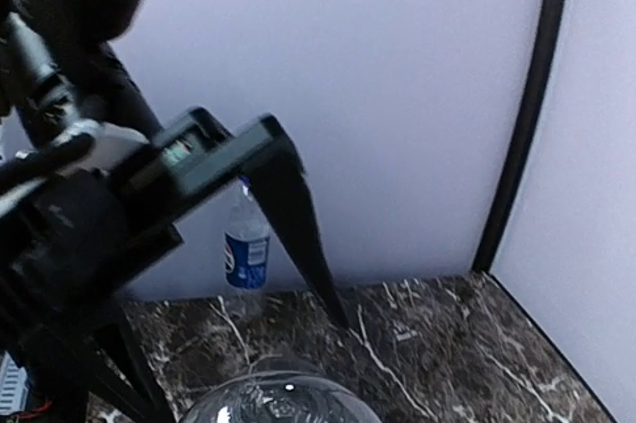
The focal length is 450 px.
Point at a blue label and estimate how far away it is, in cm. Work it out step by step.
Location: (245, 257)
Opposite edges: (226, 261), (265, 264)
Size in pixels = √((265 - 226)² + (264 - 261)²) = 39 px
Real size ≈ 5.3 cm
Depth = focal length × real size / size in pixels = 450 × 5.3 / 39 = 61.2 cm
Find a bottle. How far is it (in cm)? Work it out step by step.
Location: (248, 231)
Opposite edges: (225, 249), (267, 249)
Size in pixels = 267 - 225 = 42 px
Real size ≈ 5.6 cm
Depth = focal length × real size / size in pixels = 450 × 5.6 / 42 = 60.0 cm
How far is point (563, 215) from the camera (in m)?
0.649
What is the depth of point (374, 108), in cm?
63.4
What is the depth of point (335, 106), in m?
0.618
